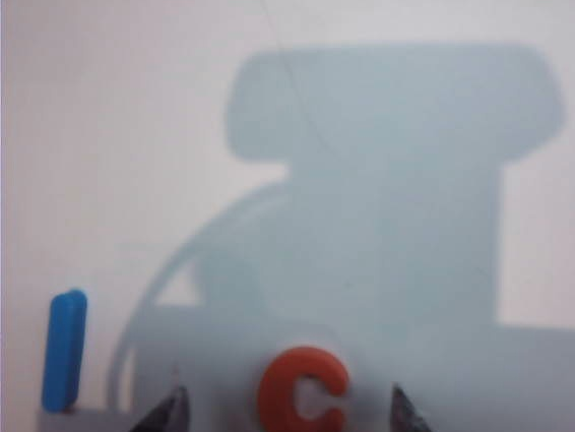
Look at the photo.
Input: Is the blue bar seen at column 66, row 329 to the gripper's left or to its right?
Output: Left.
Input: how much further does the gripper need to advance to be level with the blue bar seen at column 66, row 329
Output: 0.9in.
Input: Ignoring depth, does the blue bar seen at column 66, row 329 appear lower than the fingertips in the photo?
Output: No.
